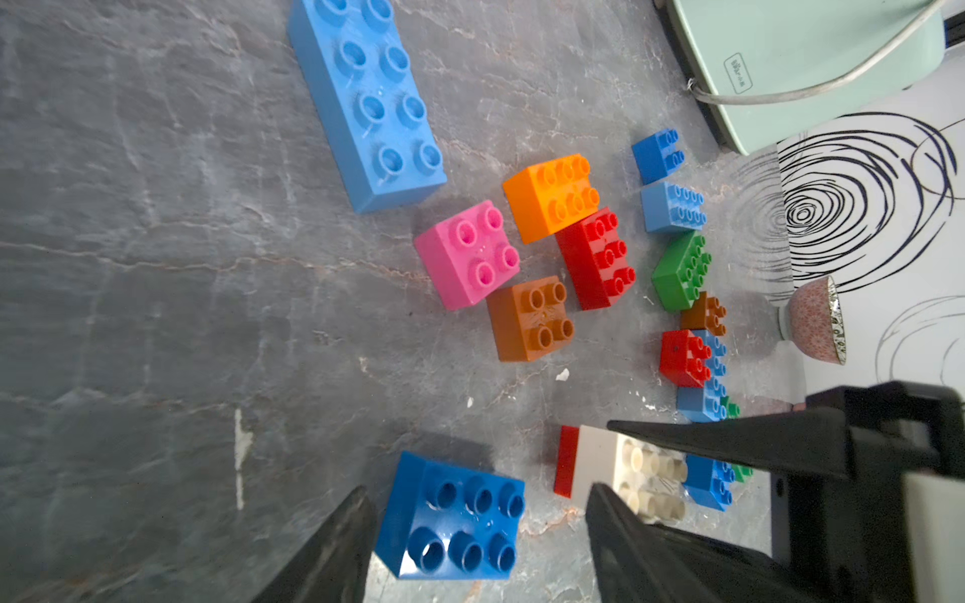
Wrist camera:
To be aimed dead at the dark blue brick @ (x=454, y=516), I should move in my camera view down.
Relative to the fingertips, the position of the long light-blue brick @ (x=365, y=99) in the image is higher.
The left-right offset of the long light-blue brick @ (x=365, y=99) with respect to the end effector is 36 mm to the left.
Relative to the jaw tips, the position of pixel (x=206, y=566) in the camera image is lower.
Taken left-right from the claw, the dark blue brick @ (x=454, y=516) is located 8 mm to the left.
